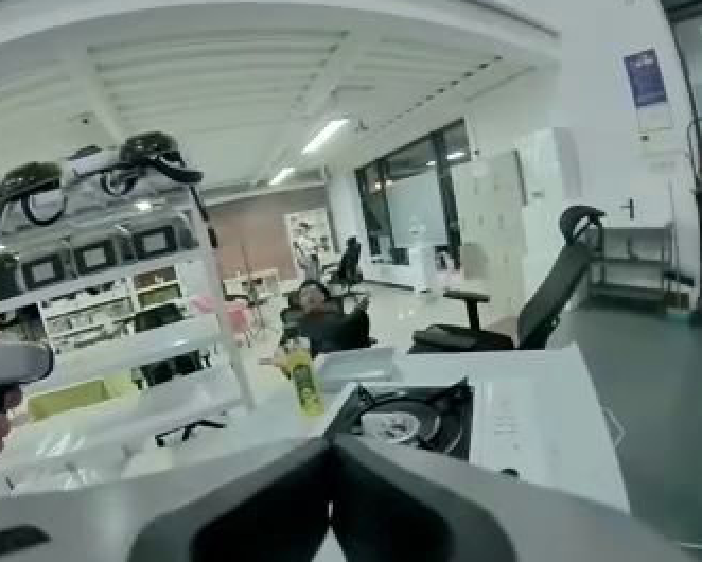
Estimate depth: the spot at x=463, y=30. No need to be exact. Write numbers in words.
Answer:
Six feet
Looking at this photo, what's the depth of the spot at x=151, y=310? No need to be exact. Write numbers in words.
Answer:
Six feet
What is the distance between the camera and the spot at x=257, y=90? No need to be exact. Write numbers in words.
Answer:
Nine feet
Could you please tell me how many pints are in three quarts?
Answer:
Six pints.
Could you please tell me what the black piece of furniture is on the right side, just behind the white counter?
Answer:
It is a black office chair with armrests and a headrest.
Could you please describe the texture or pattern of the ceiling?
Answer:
The white ceiling has a ribbed look, with parallel ridges and beams across it.
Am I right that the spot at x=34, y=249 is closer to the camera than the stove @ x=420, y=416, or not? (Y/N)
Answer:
N
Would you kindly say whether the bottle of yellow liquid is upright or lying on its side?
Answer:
The bottle is standing upright.
